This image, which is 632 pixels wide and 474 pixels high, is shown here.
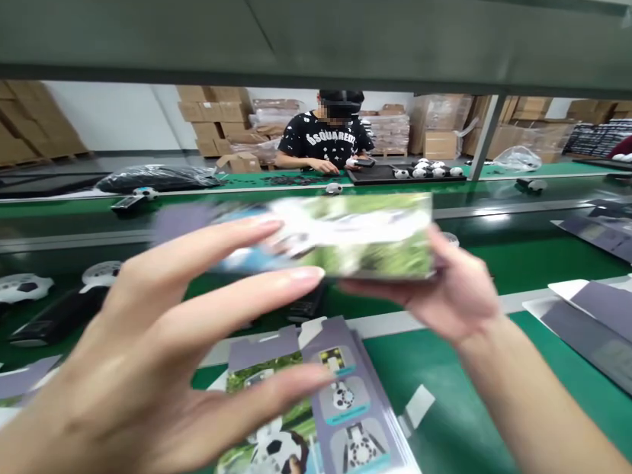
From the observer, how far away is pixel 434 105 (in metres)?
4.557

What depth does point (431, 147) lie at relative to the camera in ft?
16.099

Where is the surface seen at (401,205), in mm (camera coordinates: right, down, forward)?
(59, -29, 156)

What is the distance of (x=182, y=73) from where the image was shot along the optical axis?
109.7 cm

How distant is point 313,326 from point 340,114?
1.234 meters

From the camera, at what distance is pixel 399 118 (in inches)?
184.48

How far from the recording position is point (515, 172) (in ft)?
3.711

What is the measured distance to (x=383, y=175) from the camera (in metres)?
1.153

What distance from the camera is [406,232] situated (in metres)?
0.154

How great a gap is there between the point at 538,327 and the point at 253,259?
16.84 inches

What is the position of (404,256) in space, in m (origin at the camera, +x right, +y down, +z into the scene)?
(0.056, 0.016, 0.145)

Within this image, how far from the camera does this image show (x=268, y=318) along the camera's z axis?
0.386m

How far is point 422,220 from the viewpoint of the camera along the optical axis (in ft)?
0.500

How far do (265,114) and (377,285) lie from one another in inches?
267.80

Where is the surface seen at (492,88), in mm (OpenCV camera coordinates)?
(691, -789, 765)

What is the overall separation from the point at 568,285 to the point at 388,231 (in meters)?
0.346
